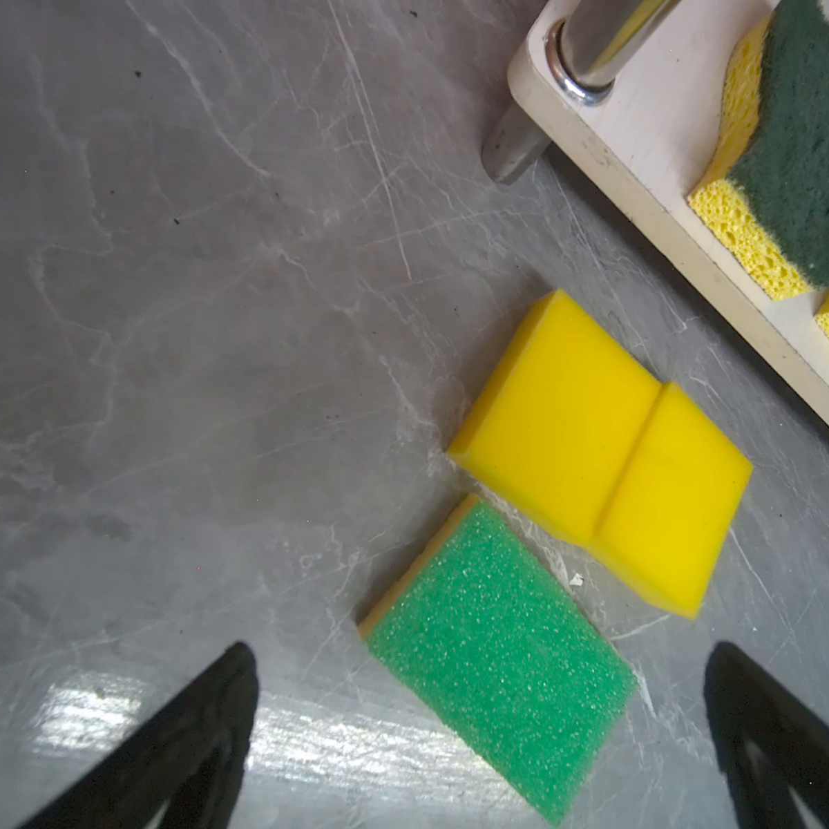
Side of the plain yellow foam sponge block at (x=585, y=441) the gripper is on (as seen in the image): left
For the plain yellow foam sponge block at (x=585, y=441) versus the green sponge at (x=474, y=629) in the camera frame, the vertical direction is up.
